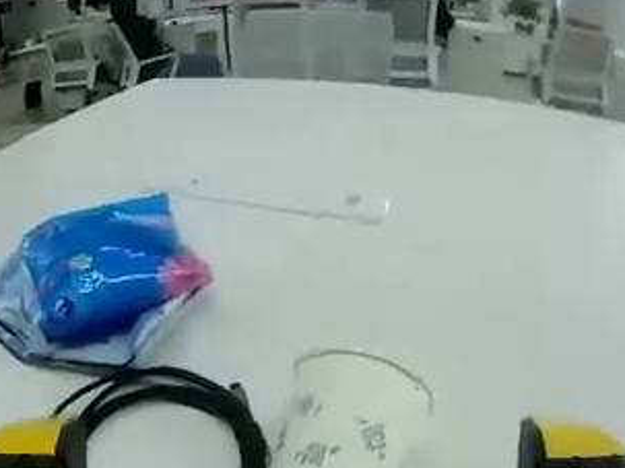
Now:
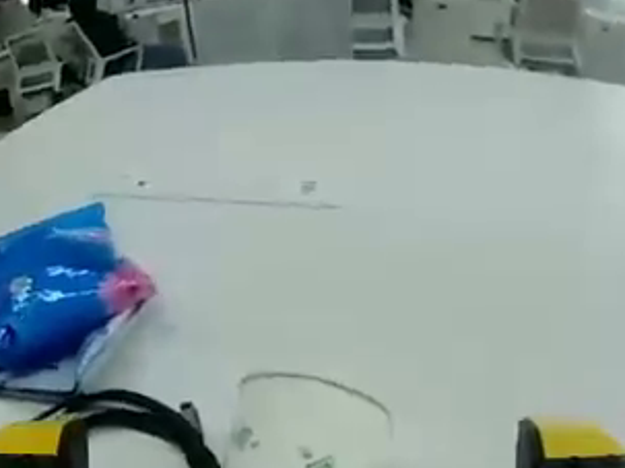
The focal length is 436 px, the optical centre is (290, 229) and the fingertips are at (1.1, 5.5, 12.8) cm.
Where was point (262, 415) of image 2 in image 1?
[325, 385]
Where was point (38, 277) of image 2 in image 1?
[97, 256]
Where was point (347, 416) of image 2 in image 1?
[397, 392]
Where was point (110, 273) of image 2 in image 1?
[169, 258]
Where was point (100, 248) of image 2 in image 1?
[163, 234]
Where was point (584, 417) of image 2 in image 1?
[586, 419]
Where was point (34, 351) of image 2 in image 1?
[91, 324]
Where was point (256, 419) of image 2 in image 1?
[319, 388]
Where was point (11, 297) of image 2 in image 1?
[70, 273]
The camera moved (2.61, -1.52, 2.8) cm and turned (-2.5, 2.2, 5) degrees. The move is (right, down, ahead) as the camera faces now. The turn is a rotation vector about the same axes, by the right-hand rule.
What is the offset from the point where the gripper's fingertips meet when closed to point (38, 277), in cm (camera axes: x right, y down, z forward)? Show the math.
Same point in image 1: (97, 256)
Lens distortion: too large to triangulate
Estimated depth ≈ 25.4 cm
Right of the camera ≈ -16.8 cm
Down from the camera ≈ 3.2 cm
From the fingertips = (right, down, depth) − fingertips = (-16.8, 3.2, 25.4) − (1.1, 5.5, 12.8) = (-17.9, -2.3, 12.6) cm
Between the fingers? no
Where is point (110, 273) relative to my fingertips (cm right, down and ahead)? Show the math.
Same point in image 1: (169, 258)
Lens distortion: too large to triangulate
Estimated depth ≈ 27.0 cm
Right of the camera ≈ -11.9 cm
Down from the camera ≈ 2.9 cm
From the fingertips = (right, down, depth) − fingertips = (-11.9, 2.9, 27.0) − (1.1, 5.5, 12.8) = (-13.0, -2.6, 14.2) cm
Between the fingers? no
